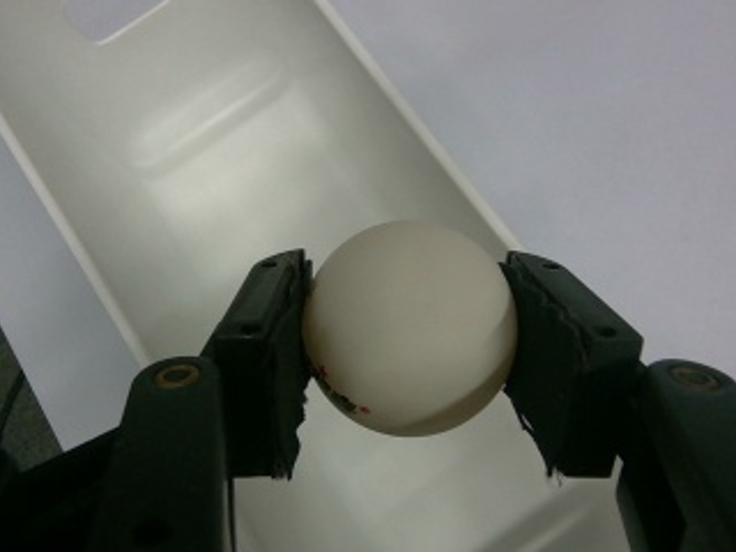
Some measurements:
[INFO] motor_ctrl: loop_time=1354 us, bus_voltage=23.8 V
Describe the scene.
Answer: A dark two-fingered gripper holds a whitish ball with small red and dark markings near its lower left. Below it is a long white plastic container with a slot at one end, resting on a plain pale surface. A bit of darker grey shows at the left edge.
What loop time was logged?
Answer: 1354 us
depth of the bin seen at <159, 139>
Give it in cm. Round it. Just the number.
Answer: 23
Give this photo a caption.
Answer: Gripper holding a ball over a white bin
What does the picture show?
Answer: A black gripper holding a pale ball above a white plastic container.
